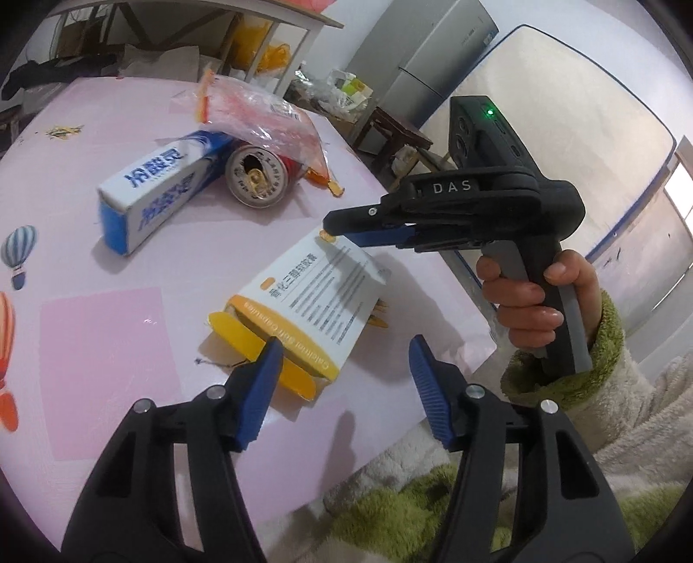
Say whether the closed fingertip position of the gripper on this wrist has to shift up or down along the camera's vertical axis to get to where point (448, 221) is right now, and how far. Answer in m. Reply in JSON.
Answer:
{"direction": "up", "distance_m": 0.064}

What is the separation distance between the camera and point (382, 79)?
1466 mm

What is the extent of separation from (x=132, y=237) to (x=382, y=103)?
6.122 feet

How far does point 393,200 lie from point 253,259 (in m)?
0.114

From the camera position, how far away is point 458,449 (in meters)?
0.062

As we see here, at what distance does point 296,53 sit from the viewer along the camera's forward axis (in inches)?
22.40

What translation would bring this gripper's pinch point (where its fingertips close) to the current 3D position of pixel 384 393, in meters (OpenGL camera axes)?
(0.026, -0.050, -0.048)

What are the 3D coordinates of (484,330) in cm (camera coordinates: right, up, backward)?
(17.7, -7.1, -30.9)

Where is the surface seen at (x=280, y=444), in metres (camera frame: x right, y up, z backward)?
(-0.037, -0.093, -0.123)

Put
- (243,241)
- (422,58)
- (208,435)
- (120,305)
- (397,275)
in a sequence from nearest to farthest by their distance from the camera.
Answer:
(208,435) → (120,305) → (243,241) → (397,275) → (422,58)

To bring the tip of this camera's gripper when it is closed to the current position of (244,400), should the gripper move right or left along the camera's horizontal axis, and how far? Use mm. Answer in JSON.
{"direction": "left", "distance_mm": 33}

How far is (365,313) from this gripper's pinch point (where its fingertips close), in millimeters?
50

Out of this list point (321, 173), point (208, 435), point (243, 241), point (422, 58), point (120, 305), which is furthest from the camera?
point (422, 58)

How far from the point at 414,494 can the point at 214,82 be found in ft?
1.185

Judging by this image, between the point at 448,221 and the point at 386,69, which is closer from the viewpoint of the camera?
the point at 448,221

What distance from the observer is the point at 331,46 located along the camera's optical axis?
4.870 ft

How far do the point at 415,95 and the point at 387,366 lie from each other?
1.969m

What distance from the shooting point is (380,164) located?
1453 millimetres

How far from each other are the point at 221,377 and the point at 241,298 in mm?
47

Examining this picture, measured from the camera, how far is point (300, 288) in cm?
16.2

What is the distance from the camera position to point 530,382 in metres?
0.168

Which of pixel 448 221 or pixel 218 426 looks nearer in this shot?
pixel 218 426

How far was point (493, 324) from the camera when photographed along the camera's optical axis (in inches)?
52.30

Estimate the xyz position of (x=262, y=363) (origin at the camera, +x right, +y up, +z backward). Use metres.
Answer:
(-0.033, -0.034, -0.095)

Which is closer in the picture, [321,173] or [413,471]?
[413,471]

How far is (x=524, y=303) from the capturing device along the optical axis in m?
0.140

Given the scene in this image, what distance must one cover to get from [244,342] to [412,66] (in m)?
1.929
